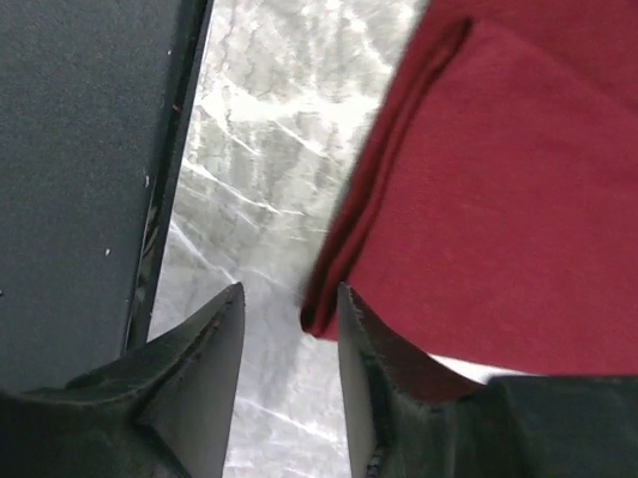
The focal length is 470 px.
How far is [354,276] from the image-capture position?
16.6 centimetres

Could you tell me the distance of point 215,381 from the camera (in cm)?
10.3

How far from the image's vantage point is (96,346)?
0.524ft

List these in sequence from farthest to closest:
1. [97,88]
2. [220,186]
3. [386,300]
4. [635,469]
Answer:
[386,300] → [220,186] → [97,88] → [635,469]

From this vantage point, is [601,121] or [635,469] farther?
[601,121]

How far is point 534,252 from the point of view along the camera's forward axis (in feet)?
0.58

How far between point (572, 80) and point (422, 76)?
0.05 m

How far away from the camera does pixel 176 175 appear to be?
140mm

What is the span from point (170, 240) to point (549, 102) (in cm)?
12.9

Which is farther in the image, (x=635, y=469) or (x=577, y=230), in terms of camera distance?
(x=577, y=230)

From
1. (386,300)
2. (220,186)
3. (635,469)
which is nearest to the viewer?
(635,469)

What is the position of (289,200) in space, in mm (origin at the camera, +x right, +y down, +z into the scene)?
(-9, -12, 151)

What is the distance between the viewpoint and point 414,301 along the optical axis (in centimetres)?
17.7

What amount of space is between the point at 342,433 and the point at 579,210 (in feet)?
0.43

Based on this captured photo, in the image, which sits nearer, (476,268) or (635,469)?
(635,469)

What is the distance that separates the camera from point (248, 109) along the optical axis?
0.446 feet

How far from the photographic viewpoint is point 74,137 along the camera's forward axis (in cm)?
12.8

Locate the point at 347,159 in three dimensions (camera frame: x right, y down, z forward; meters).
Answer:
(0.009, -0.025, 0.149)

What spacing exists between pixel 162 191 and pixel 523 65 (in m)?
0.12

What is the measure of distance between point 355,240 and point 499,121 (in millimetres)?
59

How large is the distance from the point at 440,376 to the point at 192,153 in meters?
0.10

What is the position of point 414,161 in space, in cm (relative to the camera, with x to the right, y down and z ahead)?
(3.0, -2.5, 15.0)

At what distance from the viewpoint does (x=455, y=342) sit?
0.19 metres
